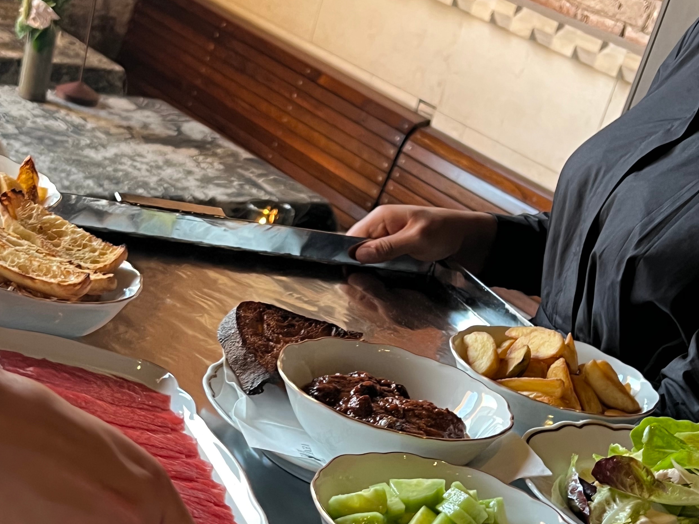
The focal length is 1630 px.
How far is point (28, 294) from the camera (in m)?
1.04
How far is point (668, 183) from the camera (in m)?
1.35
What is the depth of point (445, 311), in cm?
135.4
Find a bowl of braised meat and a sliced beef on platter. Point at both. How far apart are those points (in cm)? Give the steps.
Bowl of braised meat: pixel (390, 401), depth: about 100.3 cm
Sliced beef on platter: pixel (162, 446), depth: about 94.9 cm
Gap across the image: about 13.9 cm
Depth gap = 100.3 - 94.9 = 5.4 cm
Total distance = sqrt(gap across the image^2 + depth gap^2) = sqrt(13.9^2 + 5.4^2) = 14.9 cm
